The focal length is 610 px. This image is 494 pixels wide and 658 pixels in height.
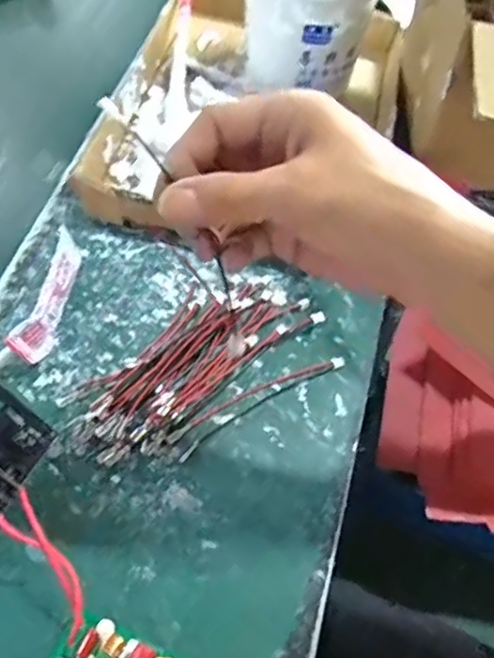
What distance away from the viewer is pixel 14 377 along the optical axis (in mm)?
429

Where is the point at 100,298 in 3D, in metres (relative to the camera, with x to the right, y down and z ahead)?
(-0.111, -0.022, 0.467)

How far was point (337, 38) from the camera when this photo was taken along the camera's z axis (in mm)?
552

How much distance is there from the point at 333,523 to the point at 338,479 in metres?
0.030

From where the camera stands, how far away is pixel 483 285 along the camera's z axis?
275 mm

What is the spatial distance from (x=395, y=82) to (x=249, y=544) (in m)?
0.458

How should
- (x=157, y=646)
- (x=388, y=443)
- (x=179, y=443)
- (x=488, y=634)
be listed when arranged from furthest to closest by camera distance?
(x=488, y=634)
(x=388, y=443)
(x=179, y=443)
(x=157, y=646)

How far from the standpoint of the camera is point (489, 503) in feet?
2.680

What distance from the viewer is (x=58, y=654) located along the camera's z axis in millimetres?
323

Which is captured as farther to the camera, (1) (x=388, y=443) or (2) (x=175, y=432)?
(1) (x=388, y=443)

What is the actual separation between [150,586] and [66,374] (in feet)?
0.522

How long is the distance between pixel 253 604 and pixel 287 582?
25 millimetres

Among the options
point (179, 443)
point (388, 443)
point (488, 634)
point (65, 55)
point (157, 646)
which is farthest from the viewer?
point (488, 634)

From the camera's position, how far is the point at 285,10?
20.68 inches

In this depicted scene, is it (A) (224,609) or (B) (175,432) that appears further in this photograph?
(B) (175,432)

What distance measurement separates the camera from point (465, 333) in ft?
0.961

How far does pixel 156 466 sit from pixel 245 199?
208 millimetres

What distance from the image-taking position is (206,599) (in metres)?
0.346

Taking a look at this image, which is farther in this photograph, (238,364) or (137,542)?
(238,364)

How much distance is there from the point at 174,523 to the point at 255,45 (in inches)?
17.11

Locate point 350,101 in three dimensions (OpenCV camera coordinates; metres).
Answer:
(0.103, -0.224, 0.633)

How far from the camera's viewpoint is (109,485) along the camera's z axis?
1.263ft

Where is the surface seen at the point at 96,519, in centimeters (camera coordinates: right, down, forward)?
(-9.3, 11.8, 37.2)
